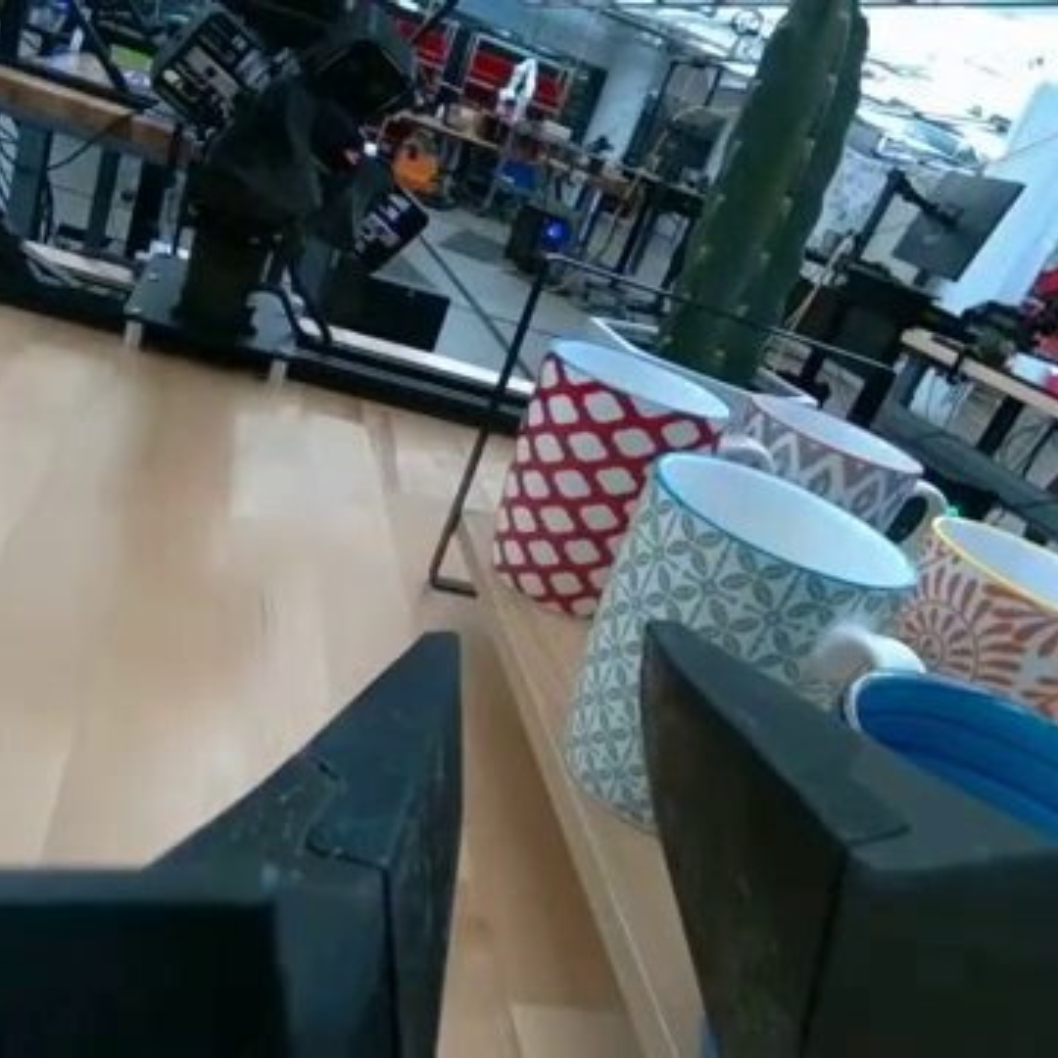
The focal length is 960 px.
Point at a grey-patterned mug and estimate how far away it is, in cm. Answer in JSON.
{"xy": [750, 562], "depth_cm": 26.8}
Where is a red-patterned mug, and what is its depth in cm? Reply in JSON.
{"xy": [618, 412], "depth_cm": 38.8}
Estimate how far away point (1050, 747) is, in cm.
22.0
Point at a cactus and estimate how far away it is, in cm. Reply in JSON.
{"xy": [756, 221], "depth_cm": 53.5}
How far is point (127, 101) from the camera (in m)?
1.868
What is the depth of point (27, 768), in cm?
28.9
